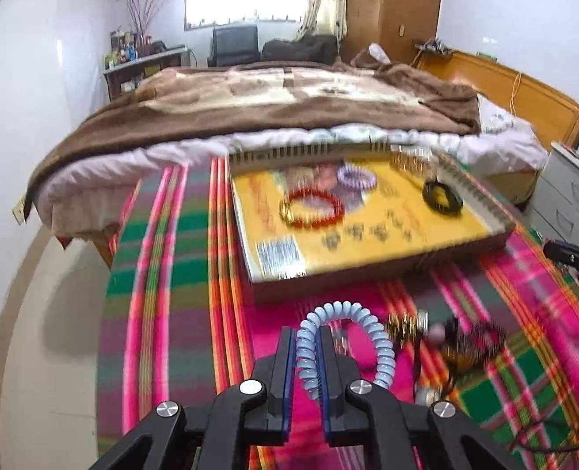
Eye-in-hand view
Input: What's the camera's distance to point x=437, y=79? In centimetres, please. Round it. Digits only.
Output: 128
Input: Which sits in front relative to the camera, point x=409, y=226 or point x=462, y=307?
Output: point x=462, y=307
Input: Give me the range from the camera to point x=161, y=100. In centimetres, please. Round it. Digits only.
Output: 73
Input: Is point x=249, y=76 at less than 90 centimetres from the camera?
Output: No.
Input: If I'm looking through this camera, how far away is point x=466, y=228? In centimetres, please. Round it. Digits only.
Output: 30
